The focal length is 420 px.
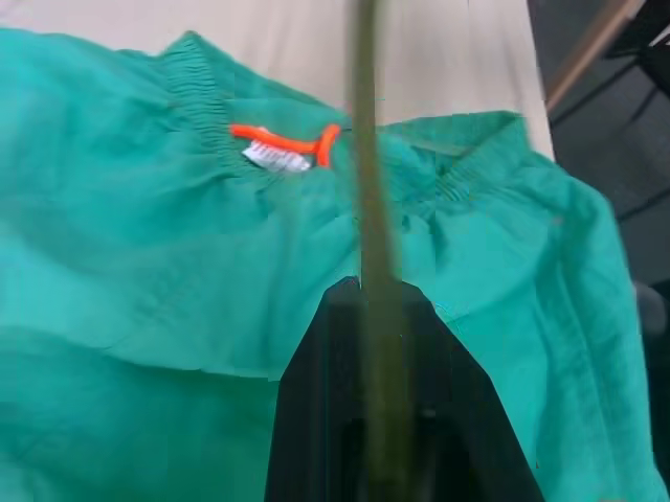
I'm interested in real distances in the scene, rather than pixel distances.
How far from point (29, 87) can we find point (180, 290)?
0.128 metres

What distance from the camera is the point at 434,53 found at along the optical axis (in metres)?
0.315

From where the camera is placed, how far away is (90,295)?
0.142m

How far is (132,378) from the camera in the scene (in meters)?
0.152

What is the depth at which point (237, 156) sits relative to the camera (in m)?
0.218

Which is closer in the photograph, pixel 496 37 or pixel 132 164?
pixel 132 164

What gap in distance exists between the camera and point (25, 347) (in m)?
0.136

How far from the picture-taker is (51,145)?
0.181 metres

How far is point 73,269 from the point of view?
0.486 ft

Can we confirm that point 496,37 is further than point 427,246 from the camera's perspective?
Yes

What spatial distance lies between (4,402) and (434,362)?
0.147 m

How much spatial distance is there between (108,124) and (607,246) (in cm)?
24.6

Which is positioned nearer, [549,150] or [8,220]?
[8,220]

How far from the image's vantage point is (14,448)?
0.133m

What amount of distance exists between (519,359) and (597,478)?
0.051 meters

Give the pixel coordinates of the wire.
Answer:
(367,166)

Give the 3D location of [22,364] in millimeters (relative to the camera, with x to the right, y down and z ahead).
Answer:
(-106, 38, 137)

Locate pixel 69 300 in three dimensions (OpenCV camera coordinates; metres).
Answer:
(-0.090, 0.017, 0.138)
